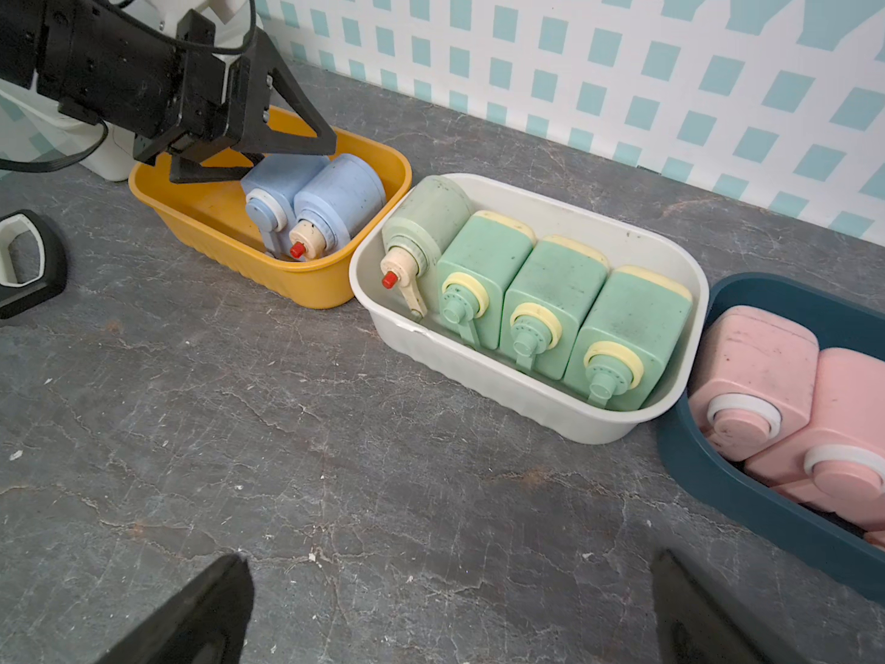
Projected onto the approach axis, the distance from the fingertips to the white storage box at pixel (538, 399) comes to 16 cm.
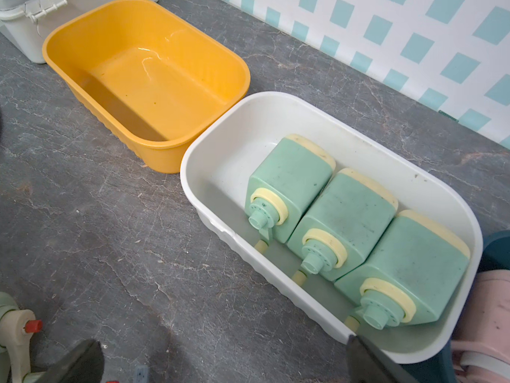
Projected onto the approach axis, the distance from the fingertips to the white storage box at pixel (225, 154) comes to 23 cm.
